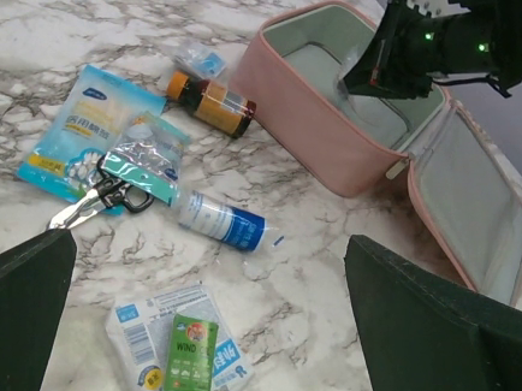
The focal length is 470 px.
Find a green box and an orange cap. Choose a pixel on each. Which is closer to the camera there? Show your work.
Green box: pixel (193, 338), depth ≈ 35.2 cm
Orange cap: pixel (179, 80), depth ≈ 51.7 cm
Compare the depths: 35.2 < 51.7
Closer: green box
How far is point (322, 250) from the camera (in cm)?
50.2
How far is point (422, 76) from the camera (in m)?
0.494
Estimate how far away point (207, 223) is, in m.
0.434
